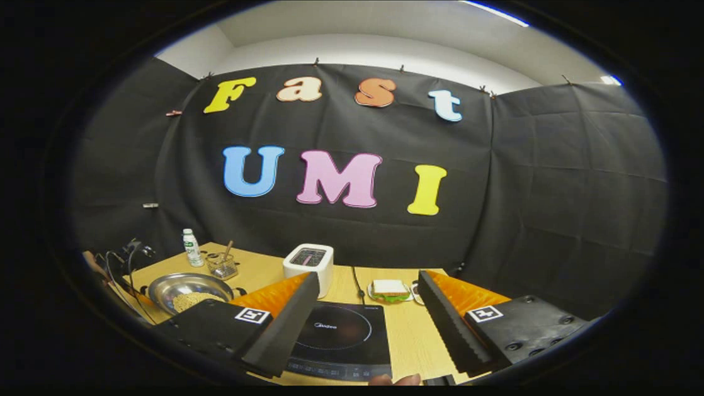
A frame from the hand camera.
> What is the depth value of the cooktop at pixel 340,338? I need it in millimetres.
294 millimetres
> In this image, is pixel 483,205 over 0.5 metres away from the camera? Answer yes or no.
yes
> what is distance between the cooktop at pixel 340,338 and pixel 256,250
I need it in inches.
32.8 inches
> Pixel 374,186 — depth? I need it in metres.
0.872 metres
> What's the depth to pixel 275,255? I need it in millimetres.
943 millimetres
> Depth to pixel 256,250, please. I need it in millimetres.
946 millimetres
